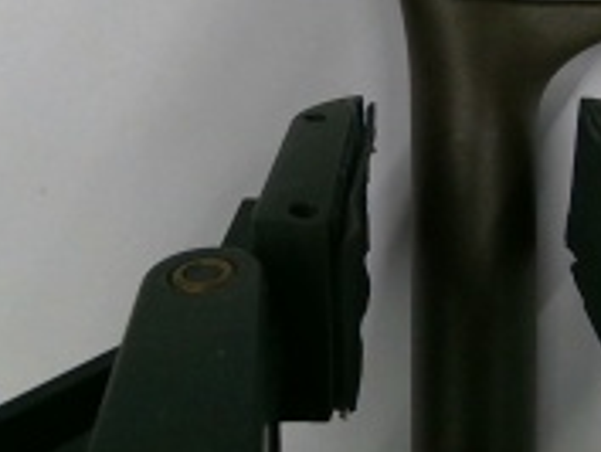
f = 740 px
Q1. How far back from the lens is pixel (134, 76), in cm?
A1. 12.6 cm

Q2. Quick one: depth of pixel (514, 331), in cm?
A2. 9.6 cm

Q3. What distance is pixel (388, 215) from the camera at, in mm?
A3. 117 mm

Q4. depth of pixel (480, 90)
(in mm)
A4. 92 mm

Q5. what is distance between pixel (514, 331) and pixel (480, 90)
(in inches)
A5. 1.3 in

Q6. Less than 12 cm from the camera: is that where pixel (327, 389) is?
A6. yes

